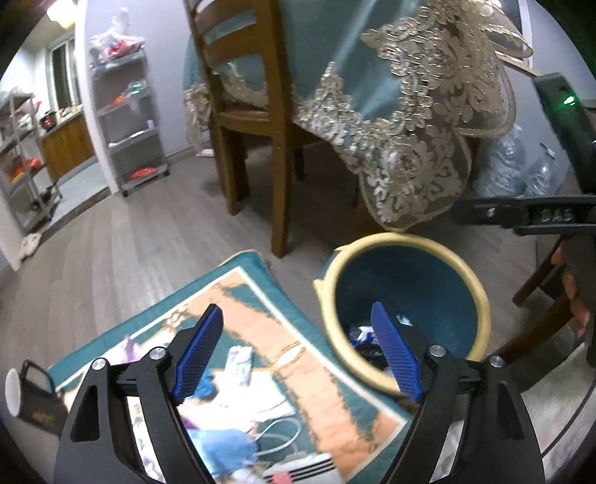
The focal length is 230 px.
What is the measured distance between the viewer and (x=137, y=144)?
3.460 ft

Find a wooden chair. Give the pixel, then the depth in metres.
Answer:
[253, 123], 0.494 metres

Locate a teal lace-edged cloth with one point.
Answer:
[410,123]

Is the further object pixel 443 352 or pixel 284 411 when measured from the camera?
pixel 284 411

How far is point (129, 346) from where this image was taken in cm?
22.6

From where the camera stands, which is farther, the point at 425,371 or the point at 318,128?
the point at 318,128

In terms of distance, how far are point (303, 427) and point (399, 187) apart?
340mm

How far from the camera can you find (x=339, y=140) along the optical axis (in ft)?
1.146

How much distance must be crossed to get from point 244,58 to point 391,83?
0.354 meters

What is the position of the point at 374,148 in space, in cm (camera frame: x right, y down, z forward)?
(11.3, -14.5, 30.7)

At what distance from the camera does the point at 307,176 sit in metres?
1.076

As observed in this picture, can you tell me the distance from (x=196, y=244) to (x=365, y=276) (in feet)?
1.985

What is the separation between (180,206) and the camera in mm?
945

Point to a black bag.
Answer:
(37, 406)

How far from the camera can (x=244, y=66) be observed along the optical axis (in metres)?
0.400

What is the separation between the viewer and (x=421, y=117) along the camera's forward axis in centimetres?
22.4

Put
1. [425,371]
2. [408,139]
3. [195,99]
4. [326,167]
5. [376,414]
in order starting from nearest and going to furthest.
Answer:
[425,371]
[376,414]
[408,139]
[195,99]
[326,167]

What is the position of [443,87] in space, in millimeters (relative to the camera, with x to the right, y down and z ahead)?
(173, -190, 184)

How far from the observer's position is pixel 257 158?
1.267 m

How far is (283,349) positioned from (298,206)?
0.694 m

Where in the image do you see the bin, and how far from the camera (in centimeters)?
[481,298], 26.1 centimeters
